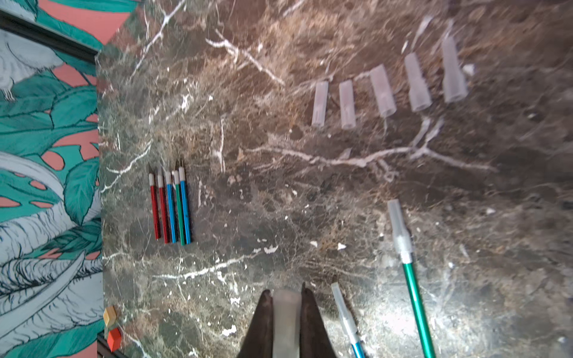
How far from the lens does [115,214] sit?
482 mm

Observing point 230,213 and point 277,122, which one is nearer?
point 277,122

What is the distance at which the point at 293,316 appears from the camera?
0.084m

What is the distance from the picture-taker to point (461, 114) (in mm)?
149

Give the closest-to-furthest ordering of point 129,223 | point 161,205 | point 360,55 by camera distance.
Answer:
1. point 360,55
2. point 161,205
3. point 129,223

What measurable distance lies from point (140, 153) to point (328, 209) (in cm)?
41.0

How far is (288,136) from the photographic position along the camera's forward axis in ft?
0.750

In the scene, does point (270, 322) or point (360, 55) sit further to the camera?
point (360, 55)

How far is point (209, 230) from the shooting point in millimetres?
299

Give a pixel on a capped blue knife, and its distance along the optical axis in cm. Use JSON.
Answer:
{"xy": [347, 322], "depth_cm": 18.3}

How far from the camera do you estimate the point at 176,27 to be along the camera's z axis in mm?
346

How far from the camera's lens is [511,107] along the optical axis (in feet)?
0.444

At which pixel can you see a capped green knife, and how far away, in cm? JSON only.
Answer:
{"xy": [412, 279], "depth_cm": 15.8}

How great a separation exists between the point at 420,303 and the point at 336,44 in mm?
227

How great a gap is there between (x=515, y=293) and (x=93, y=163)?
0.830 m

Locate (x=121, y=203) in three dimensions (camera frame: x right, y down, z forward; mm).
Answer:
(-374, 42, 464)

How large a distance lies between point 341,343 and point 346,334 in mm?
12

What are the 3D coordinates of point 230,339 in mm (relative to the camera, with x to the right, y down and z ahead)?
(-72, 200, 276)

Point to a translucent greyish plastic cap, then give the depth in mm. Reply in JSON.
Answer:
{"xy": [286, 319], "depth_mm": 83}

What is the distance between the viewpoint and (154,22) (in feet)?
1.265
